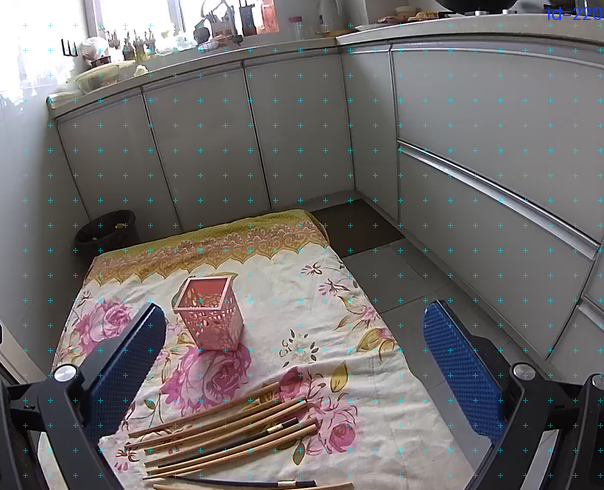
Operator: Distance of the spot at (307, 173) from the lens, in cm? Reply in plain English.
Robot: About 138.2 cm.
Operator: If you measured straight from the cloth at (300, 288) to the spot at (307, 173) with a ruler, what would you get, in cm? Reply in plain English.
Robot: Somewhere around 87.4 cm.
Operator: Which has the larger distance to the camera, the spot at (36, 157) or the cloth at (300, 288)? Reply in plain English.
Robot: the spot at (36, 157)
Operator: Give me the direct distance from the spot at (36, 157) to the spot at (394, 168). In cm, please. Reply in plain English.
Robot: I'd say 128.2 cm.
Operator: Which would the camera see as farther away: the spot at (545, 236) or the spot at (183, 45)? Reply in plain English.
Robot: It would be the spot at (183, 45).
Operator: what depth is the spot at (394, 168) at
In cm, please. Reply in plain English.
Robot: Around 107.3 cm.
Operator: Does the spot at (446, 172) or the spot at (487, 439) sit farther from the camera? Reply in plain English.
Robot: The farther one is the spot at (446, 172).
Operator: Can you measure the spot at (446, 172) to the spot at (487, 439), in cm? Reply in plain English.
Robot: Roughly 69.5 cm.
